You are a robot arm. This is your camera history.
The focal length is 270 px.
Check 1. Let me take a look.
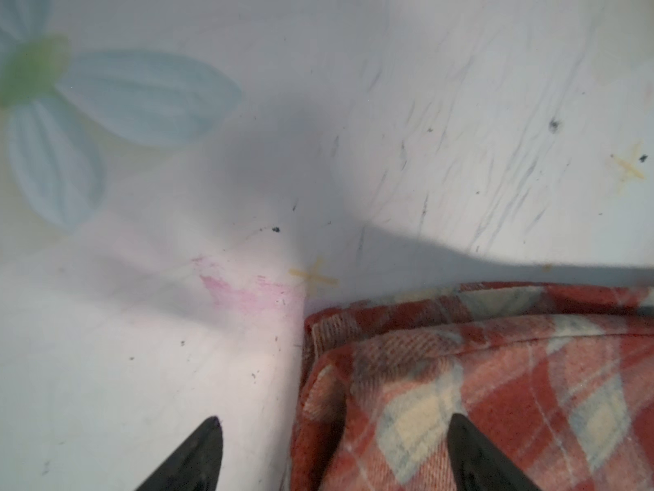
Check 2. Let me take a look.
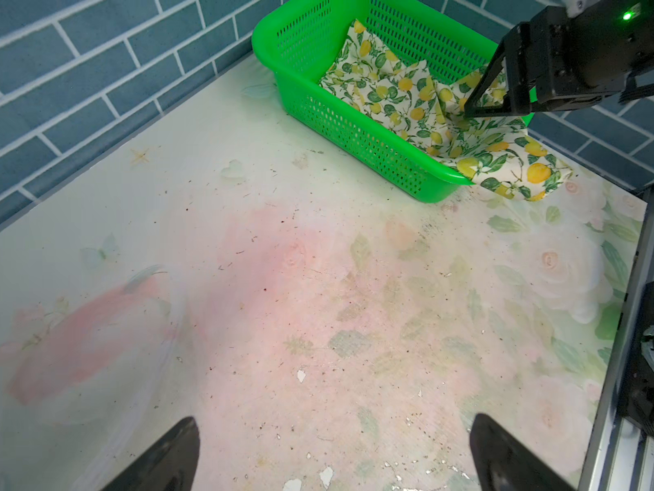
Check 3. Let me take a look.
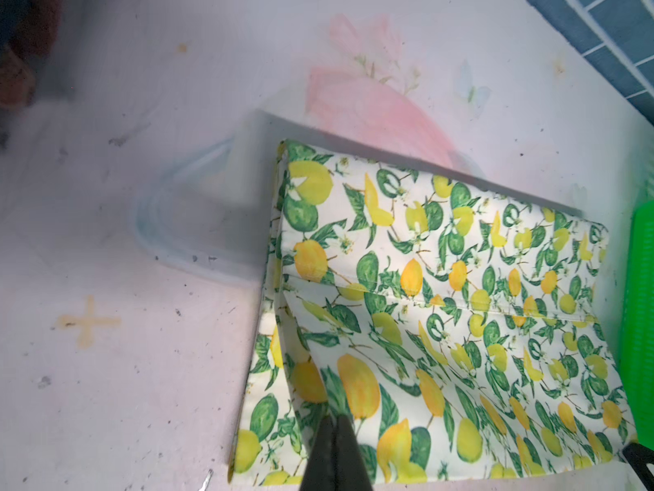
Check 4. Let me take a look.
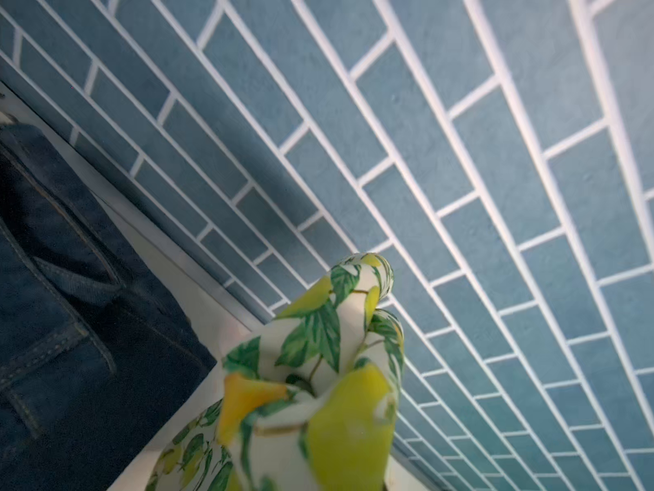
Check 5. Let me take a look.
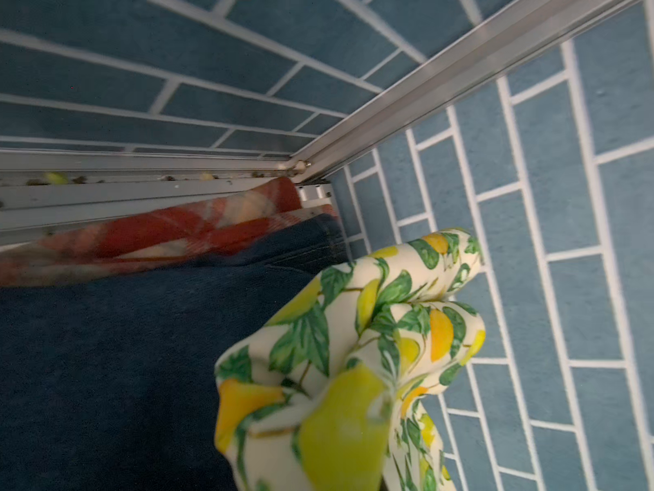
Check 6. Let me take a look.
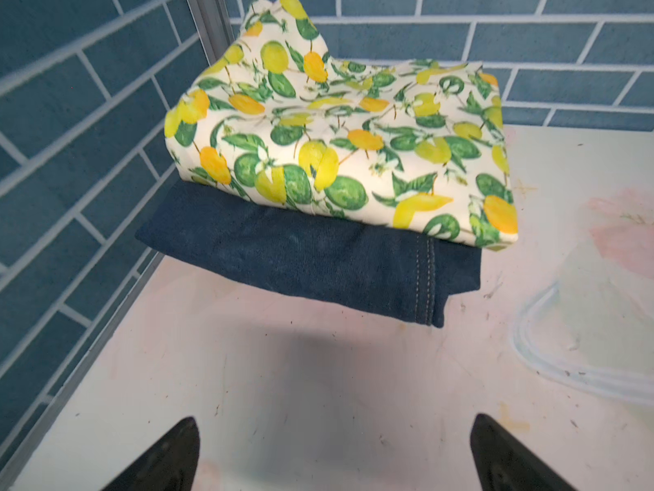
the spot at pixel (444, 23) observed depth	30cm.
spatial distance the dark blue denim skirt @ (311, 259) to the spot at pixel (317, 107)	11cm.
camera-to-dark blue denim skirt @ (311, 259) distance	17cm.
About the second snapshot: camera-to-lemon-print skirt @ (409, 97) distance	49cm.
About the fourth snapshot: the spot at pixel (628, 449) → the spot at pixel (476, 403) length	19cm.
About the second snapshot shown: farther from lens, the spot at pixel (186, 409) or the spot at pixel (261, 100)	The spot at pixel (261, 100).
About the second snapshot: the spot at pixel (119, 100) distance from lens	42cm.
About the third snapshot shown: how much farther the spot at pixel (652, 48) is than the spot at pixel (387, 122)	13cm.
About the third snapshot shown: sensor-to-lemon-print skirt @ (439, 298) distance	21cm.
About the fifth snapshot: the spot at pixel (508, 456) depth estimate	28cm.
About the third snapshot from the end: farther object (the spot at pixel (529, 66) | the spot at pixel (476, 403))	The spot at pixel (476, 403).
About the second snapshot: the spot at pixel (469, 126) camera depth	39cm.
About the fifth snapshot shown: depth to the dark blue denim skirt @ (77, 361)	10cm.
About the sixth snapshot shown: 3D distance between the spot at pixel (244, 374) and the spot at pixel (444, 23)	37cm.
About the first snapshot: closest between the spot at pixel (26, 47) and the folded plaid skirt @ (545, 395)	The spot at pixel (26, 47).
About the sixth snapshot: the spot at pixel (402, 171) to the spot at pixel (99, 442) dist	24cm.
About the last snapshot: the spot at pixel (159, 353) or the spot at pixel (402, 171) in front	The spot at pixel (402, 171).
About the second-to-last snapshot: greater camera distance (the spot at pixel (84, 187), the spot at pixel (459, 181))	The spot at pixel (459, 181).
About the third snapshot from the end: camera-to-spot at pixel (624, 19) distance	16cm.
